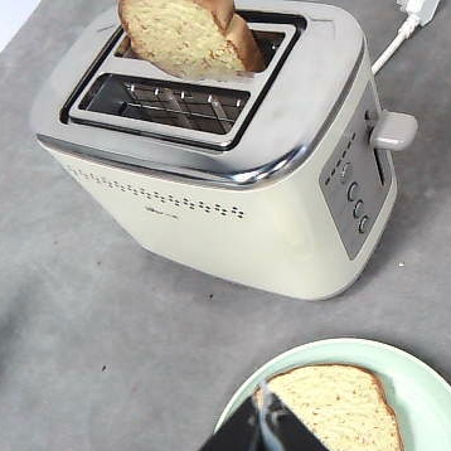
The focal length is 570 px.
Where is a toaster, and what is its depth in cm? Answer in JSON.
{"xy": [229, 165], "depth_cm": 34.5}
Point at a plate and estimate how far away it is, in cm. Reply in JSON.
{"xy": [442, 441], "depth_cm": 40.1}
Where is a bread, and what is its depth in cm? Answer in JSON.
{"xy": [342, 422], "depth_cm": 40.9}
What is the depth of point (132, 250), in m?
0.591
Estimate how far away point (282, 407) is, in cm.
12.1
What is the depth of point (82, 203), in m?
0.649
